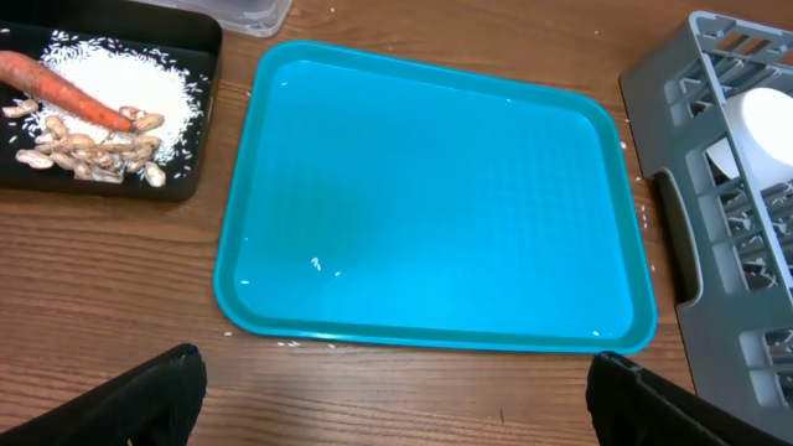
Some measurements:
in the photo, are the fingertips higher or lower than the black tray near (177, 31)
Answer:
lower
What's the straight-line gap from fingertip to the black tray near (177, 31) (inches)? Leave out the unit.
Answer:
16.5
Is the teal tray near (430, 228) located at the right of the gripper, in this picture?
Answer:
yep
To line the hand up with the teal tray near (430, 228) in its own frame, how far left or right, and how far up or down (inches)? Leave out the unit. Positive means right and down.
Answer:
1.2, 4.0
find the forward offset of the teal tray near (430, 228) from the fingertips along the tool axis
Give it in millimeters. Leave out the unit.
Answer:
276
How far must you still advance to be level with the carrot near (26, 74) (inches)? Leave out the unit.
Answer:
10.9
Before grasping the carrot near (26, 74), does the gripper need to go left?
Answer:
yep
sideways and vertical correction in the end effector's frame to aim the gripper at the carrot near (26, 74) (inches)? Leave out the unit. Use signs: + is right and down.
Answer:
-12.0, -1.5
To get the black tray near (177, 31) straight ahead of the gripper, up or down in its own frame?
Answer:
up
